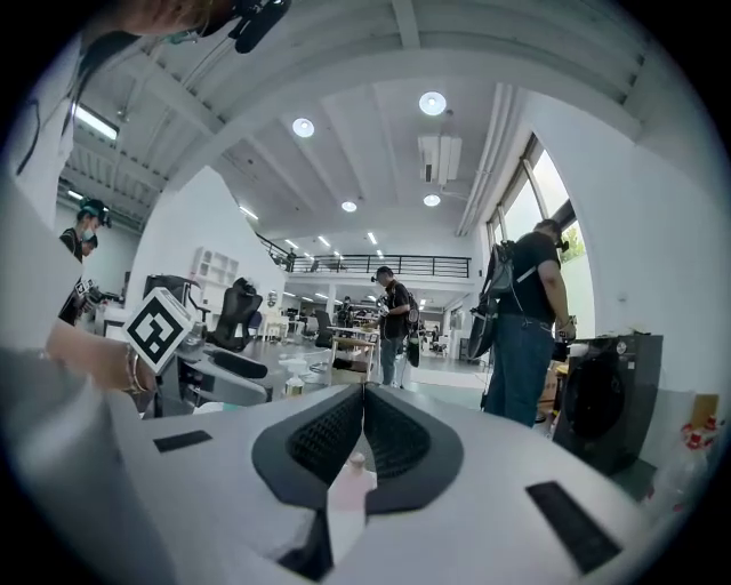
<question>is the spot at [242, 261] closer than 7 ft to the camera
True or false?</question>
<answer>false</answer>
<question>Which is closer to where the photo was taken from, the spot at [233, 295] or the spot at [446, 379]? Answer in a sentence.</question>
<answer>Of the spot at [233, 295] and the spot at [446, 379], the lower depth value goes to the spot at [233, 295].</answer>
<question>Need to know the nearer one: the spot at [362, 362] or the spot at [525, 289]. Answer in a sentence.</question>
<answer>From the camera's viewpoint, the closer of the spot at [362, 362] and the spot at [525, 289] is the spot at [525, 289].</answer>
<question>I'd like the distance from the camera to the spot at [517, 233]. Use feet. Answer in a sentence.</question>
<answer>From the lens, the spot at [517, 233] is about 10.8 ft away.</answer>
